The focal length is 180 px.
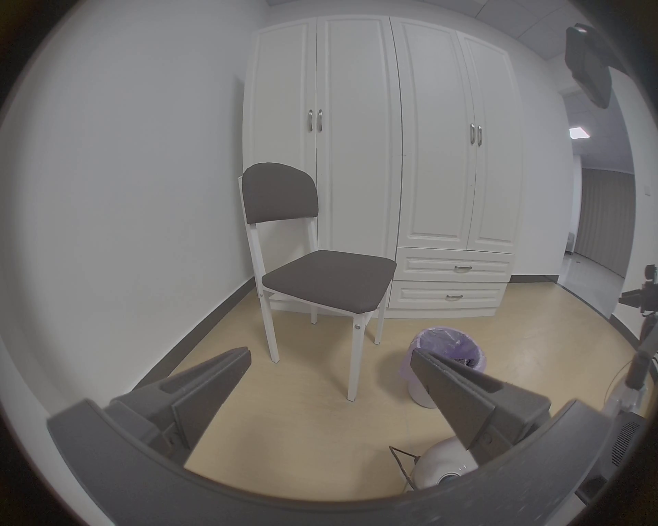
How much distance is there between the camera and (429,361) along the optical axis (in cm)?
7.1

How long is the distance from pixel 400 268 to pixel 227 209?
1082mm

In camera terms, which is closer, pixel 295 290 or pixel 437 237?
pixel 295 290

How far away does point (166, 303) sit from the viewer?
612 millimetres

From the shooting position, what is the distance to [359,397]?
1.848 feet

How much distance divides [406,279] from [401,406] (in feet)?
2.01

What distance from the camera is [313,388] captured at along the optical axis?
1.989 feet

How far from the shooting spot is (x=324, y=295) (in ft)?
1.44

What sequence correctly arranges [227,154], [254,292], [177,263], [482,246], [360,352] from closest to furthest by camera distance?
[360,352]
[177,263]
[482,246]
[227,154]
[254,292]

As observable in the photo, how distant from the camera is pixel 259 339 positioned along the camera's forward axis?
854 millimetres

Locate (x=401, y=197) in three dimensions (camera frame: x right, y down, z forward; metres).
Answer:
(0.347, -0.312, 0.772)

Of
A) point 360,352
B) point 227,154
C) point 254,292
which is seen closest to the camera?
point 360,352

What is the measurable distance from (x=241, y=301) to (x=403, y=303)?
1091 millimetres

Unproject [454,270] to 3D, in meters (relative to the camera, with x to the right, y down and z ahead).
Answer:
(0.696, 0.034, 0.843)

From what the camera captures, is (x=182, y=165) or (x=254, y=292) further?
(x=254, y=292)

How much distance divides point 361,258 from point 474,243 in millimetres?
664

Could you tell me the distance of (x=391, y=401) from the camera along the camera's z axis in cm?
53.2

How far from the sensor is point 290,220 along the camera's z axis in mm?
873

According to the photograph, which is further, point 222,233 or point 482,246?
point 222,233

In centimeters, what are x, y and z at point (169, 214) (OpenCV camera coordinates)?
(-70.2, -21.8, 60.9)

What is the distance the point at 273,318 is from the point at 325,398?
594 millimetres

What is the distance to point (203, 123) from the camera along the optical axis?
66.1cm

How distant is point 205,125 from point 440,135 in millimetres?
1198
